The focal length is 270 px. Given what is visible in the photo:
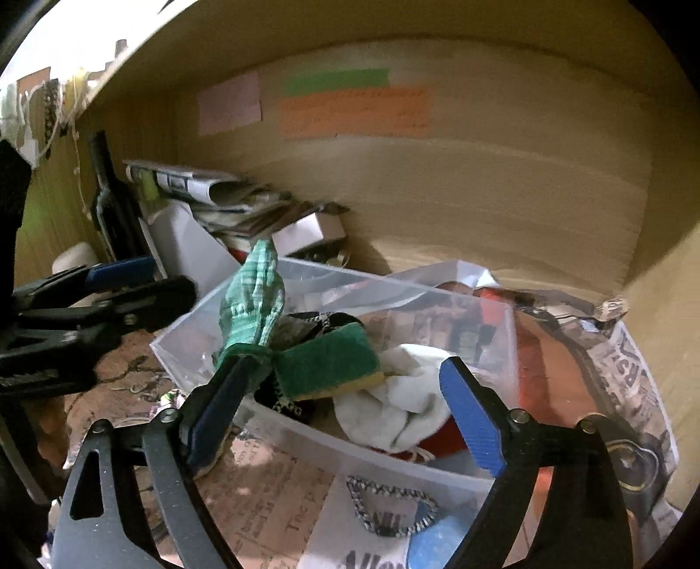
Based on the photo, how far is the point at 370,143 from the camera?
298mm

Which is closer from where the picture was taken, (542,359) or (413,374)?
(413,374)

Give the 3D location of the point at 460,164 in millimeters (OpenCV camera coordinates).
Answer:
(136, -146, 269)

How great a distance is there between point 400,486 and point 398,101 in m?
0.36

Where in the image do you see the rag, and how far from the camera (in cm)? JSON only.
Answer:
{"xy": [394, 403], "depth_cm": 15.9}

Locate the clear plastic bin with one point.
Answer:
(438, 302)

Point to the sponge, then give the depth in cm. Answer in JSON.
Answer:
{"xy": [328, 359], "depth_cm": 16.0}

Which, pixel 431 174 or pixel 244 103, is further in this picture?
pixel 244 103

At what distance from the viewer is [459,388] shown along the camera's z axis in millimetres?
92

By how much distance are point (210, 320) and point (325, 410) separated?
12.8 centimetres

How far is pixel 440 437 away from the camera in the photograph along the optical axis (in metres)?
0.17

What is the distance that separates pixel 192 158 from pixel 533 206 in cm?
55.6

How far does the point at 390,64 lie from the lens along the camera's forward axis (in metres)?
0.23

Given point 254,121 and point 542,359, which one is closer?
point 542,359

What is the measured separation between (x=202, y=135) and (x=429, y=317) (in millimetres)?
473

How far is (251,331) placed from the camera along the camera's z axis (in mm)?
176

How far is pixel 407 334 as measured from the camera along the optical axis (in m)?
0.28

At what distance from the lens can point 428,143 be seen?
0.27 m

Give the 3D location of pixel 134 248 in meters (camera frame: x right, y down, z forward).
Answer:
(-0.268, -0.053, 0.265)

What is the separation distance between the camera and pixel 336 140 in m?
0.31
